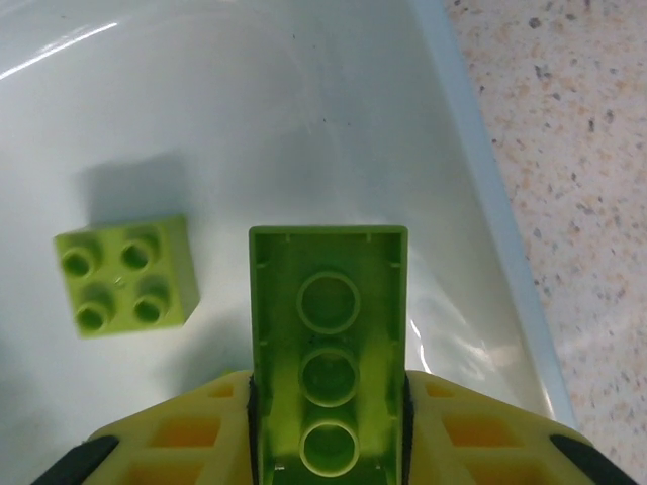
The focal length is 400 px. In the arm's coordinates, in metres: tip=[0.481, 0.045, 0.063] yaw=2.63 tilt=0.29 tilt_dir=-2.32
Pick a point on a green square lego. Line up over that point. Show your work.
Green square lego: pixel (125, 276)
Going straight down, the gripper lands at: (330, 393)
Error right in the picture: about -0.056 m
Error up in the picture: about 0.024 m
Picture right, in the arm's axes = (cos(yaw), sin(yaw)) = (cos(2.63), sin(2.63)) = (-0.872, 0.490)
Picture up, in the arm's axes = (-sin(yaw), cos(yaw)) = (-0.490, -0.872)
Move = error right * picture right + error up * picture up = -0.056 * (-0.872, 0.490) + 0.024 * (-0.490, -0.872) = (0.037, -0.048) m
New position = tip + move = (0.481, 0.045) + (0.037, -0.048) = (0.518, -0.003) m
Distance to move = sqrt(0.037^2 + (-0.048)^2) = 0.061 m
Lined up to begin with (within 0.02 m)? 0.061 >= 0.02, so no
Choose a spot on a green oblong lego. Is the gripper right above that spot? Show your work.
Green oblong lego: pixel (329, 323)
Going straight down, the gripper lands at: (330, 393)
Error right in the picture: about 0.000 m
Error up in the picture: about 0.019 m
Picture right, in the arm's axes = (cos(yaw), sin(yaw)) = (cos(2.63), sin(2.63)) = (-0.872, 0.490)
Picture up, in the arm's axes = (-sin(yaw), cos(yaw)) = (-0.490, -0.872)
Move = error right * picture right + error up * picture up = 0.000 * (-0.872, 0.490) + 0.019 * (-0.490, -0.872) = (-0.009, -0.017) m
New position = tip + move = (0.481, 0.045) + (-0.009, -0.017) = (0.472, 0.028) m
Distance to move = sqrt((-0.009)^2 + (-0.017)^2) = 0.019 m
Lined up (within 0.02 m)? 0.019 < 0.02, so yes
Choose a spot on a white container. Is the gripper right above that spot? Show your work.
White container: pixel (474, 182)
Going straight down, the gripper lands at: (330, 393)
Error right in the picture: about 0.055 m
Error up in the picture: about 0.048 m
Picture right, in the arm's axes = (cos(yaw), sin(yaw)) = (cos(2.63), sin(2.63)) = (-0.872, 0.490)
Picture up, in the arm's axes = (-sin(yaw), cos(yaw)) = (-0.490, -0.872)
Move = error right * picture right + error up * picture up = 0.055 * (-0.872, 0.490) + 0.048 * (-0.490, -0.872) = (-0.071, -0.015) m
New position = tip + move = (0.481, 0.045) + (-0.071, -0.015) = (0.410, 0.030) m
Distance to move = sqrt((-0.071)^2 + (-0.015)^2) = 0.073 m
Lined up (within 0.02 m)? 0.073 >= 0.02, so no
